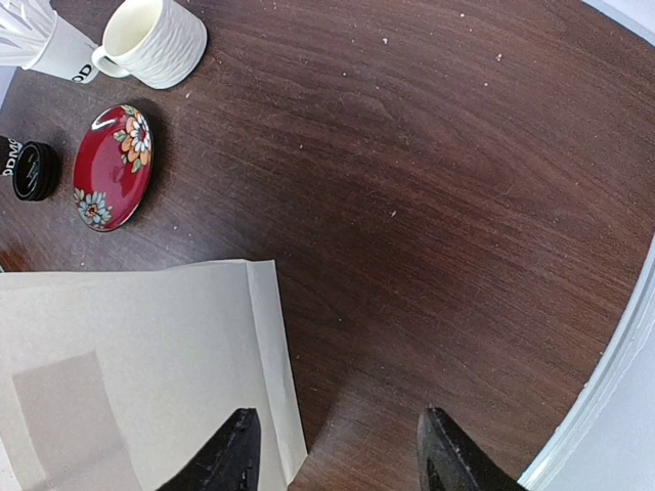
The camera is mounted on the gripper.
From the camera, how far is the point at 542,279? 268 mm
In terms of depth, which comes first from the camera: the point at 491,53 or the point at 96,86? the point at 491,53
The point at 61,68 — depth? 332 mm
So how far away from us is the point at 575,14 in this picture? 252 mm
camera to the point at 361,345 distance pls 304 mm
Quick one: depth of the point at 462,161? 285 mm
